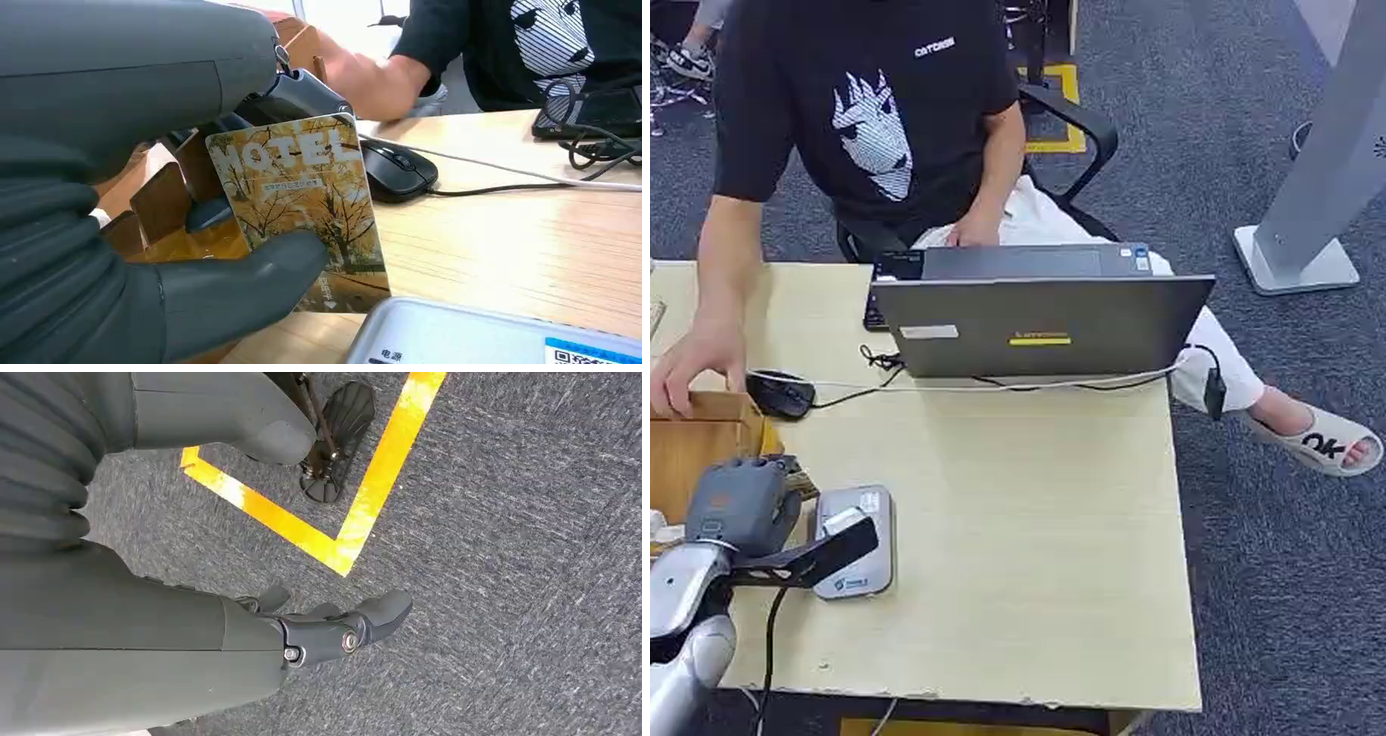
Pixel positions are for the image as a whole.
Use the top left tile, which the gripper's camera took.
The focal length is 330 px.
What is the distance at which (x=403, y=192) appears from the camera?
0.22 metres

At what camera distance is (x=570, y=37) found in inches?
19.58

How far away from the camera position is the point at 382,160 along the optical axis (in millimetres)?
243

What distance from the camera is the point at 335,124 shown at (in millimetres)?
95

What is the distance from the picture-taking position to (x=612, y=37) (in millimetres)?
490

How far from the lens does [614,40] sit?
49.0 centimetres

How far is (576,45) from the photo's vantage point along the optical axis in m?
0.50
